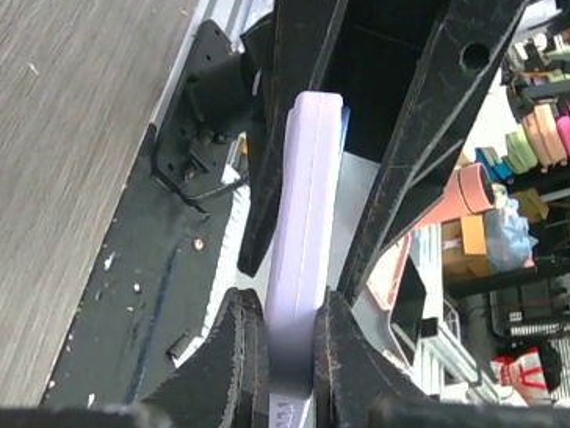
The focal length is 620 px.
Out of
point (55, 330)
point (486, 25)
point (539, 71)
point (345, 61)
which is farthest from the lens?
point (539, 71)

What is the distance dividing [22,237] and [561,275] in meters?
3.415

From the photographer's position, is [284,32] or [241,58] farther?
[241,58]

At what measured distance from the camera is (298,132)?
0.139 meters

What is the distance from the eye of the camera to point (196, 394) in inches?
3.13

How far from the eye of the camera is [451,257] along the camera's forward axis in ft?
11.014

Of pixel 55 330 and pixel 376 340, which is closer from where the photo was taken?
pixel 55 330

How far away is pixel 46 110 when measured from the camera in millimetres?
411

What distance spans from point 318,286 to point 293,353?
0.015 metres

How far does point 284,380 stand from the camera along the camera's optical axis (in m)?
0.117

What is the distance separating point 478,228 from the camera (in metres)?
3.299

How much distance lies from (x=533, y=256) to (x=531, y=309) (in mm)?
324

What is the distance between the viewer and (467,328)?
142.62 inches

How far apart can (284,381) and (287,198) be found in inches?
1.51

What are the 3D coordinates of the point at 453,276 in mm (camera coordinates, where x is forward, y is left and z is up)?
(3437, -950, -354)

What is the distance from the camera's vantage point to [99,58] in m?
0.466

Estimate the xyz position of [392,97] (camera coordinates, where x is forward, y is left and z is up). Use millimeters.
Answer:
(217, -38, 41)

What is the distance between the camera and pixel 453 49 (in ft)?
0.574

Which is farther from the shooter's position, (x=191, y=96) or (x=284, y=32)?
(x=191, y=96)

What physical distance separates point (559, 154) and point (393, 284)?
14.609ft

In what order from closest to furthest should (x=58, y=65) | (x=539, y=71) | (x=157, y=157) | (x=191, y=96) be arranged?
(x=58, y=65)
(x=157, y=157)
(x=191, y=96)
(x=539, y=71)

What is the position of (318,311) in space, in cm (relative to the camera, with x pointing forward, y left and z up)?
(11.8, -0.7, -1.9)

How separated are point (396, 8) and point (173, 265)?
315mm
